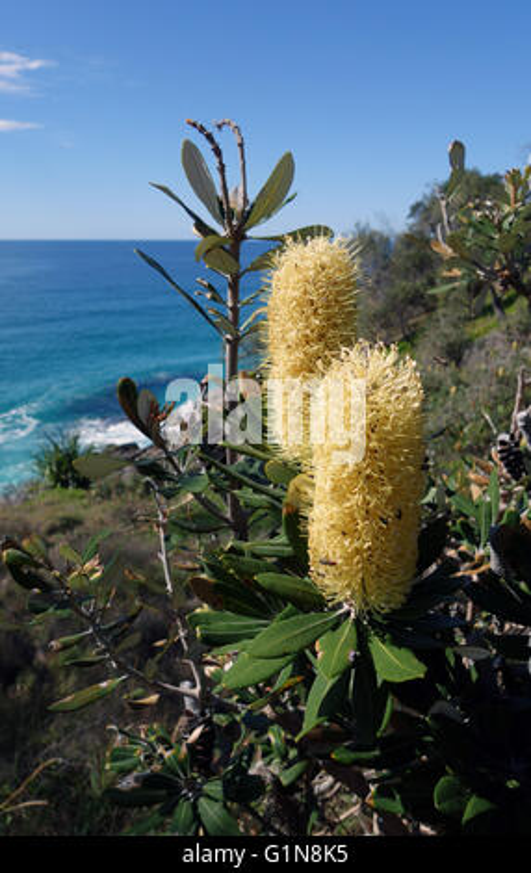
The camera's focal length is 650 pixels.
In reality, the green leaf at pixel (292, 634) is 1.7 cm wide.
Of the thin stem at pixel (220, 169) and the green leaf at pixel (292, 634), the camera is farther from the thin stem.
The longest measurement of the thin stem at pixel (220, 169) is around 6.7 cm.
